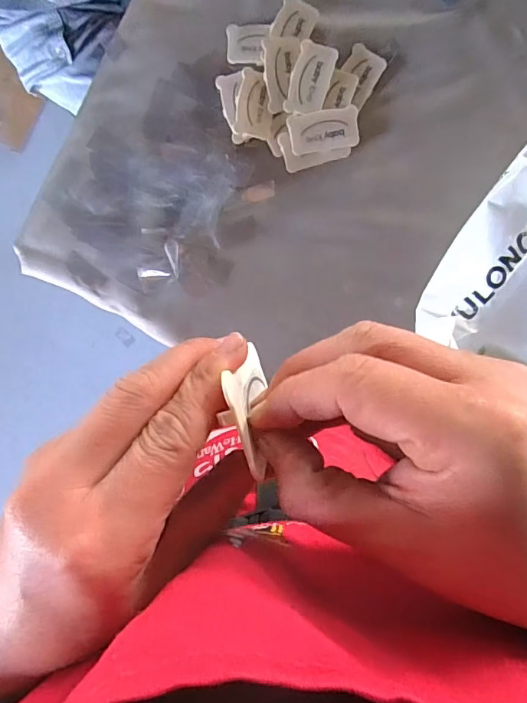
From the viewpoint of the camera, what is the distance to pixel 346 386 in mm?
145

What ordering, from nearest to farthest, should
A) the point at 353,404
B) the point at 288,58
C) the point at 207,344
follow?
the point at 353,404 < the point at 207,344 < the point at 288,58

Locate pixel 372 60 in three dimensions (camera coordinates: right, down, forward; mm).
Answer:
(120, -320, 525)

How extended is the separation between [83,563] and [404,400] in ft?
0.34

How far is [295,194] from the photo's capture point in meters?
0.54

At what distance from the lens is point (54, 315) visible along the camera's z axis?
1.47 m

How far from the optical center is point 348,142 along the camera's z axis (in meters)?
0.52

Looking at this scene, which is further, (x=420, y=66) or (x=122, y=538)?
(x=420, y=66)

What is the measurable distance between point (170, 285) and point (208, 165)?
141mm

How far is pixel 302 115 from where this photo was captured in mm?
518

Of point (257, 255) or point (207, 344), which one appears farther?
point (257, 255)

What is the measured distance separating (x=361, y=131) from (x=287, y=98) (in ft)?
0.29

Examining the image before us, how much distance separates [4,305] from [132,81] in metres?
1.09

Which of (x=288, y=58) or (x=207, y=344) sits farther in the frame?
(x=288, y=58)

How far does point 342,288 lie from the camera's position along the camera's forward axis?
0.54 metres

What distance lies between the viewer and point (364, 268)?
0.53 m

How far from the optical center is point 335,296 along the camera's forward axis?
54.3 centimetres

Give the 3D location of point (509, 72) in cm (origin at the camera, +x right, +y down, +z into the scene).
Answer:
(26.7, -30.3, 51.9)

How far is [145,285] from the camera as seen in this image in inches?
21.30

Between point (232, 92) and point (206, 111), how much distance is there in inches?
1.39

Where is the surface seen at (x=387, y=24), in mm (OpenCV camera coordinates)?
(137, -362, 529)

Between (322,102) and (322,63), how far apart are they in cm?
3.9

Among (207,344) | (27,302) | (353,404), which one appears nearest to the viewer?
(353,404)
